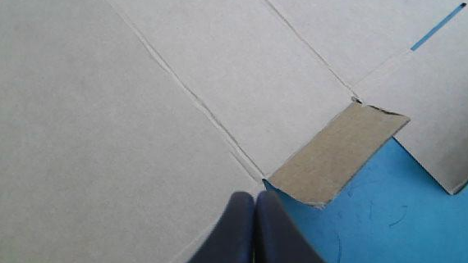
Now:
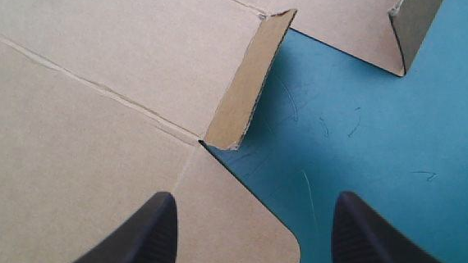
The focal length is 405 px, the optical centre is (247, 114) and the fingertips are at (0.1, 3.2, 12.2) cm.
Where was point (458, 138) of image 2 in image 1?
out of view
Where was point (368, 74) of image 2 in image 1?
[423, 180]
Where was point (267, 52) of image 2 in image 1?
[368, 139]
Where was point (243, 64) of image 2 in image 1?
[327, 132]
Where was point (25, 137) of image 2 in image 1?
[116, 115]
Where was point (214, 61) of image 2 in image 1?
[301, 118]
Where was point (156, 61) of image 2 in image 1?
[253, 98]
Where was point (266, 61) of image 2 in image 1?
[368, 148]
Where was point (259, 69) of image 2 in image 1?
[357, 150]
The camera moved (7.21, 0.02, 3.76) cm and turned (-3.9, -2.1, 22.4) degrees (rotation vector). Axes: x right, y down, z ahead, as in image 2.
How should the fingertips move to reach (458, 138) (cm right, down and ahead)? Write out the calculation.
In image 1: out of view, so can't triangulate
Estimated depth ≈ 26.5 cm
Right of the camera ≈ 13.6 cm
Down from the camera ≈ 1.5 cm
From the fingertips = (right, down, depth) - fingertips = (13.6, 1.5, 26.5) - (0.1, 3.2, 12.2) = (13.5, -1.7, 14.3) cm
Between the fingers? no
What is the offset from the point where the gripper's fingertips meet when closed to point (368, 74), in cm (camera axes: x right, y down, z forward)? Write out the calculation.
In image 1: (423, 180)
Lens distortion: small
With the camera's turn undone = (423, 180) rotated by (3.9, 2.1, -22.4) degrees = (447, 78)
Shift in x = 447 - 368 = 79 px
Pixels from centre = 447 - 247 = 200 px
Depth = (focal length * move right - pixels from centre * move ahead) / shift = (405 * 7.21 - 200 * 3.76) / 79 = (2920.05 - 752) / 79 = 2168.05 / 79 = 27.4 cm
Right of the camera = (x - centre x) * depth / focal length = (368 - 247) * 27.4 / 405 = 8.2 cm
Down from the camera = (y - centre y) * depth / focal length = (74 - 114) * 27.4 / 405 = -2.7 cm
From the fingertips = (right, down, depth) - fingertips = (8.2, -2.7, 27.4) - (0.1, 3.2, 12.2) = (8.1, -5.9, 15.2) cm
Between the fingers? no
